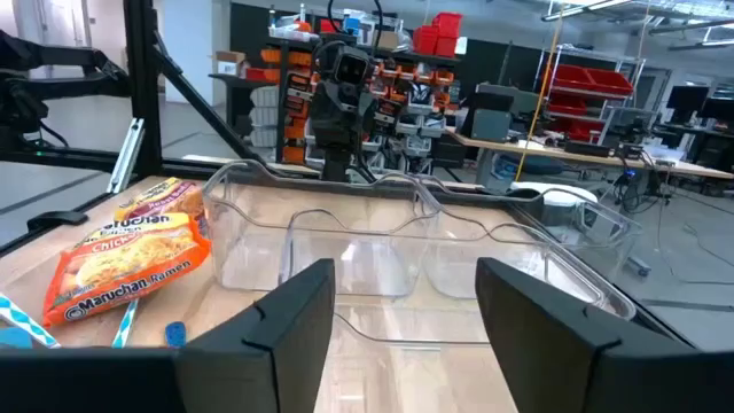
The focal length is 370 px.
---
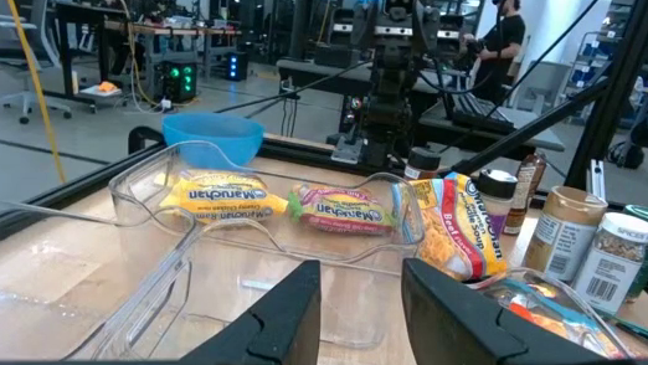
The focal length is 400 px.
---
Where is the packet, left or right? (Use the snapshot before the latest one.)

left

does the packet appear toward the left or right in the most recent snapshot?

right

